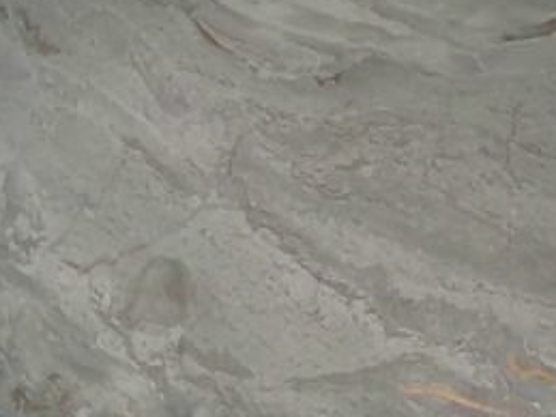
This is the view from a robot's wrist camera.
Where along the depth axis is the table at x=542, y=142, counting from the camera?
(A) 119 mm (B) 277 mm (C) 78 mm (D) 182 mm
(B) 277 mm
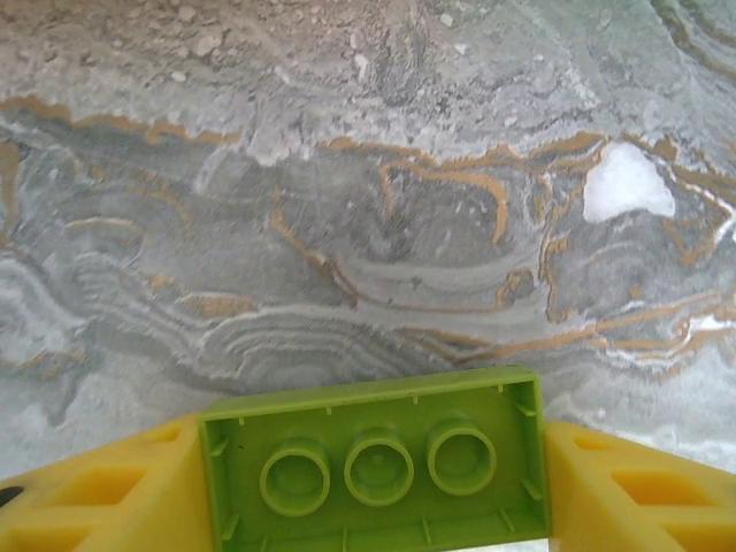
Where along the depth axis is the lime green brick at x=374, y=464, counting from the camera?
(A) 88 mm (B) 154 mm (C) 50 mm
(A) 88 mm
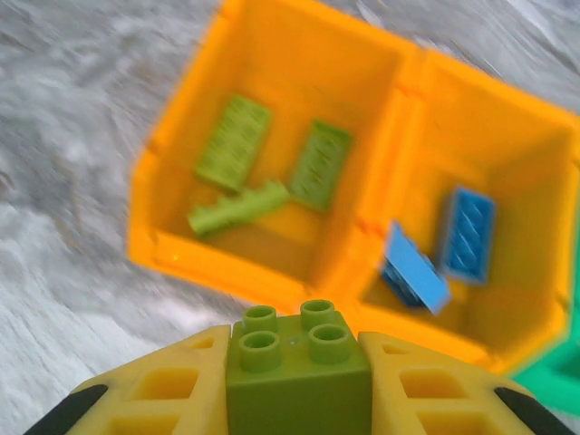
Where along the depth axis is the small lime green lego at x=297, y=358, counting from the camera?
(A) 75 mm (B) 162 mm
(A) 75 mm
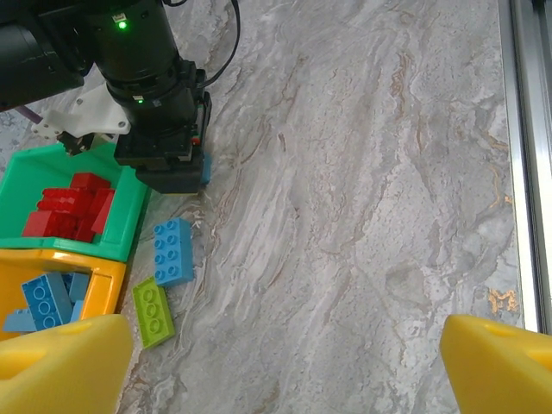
Where along the depth axis is the loose blue brick at x=172, y=250, counting from the camera?
(A) 502 mm (B) 328 mm
(B) 328 mm
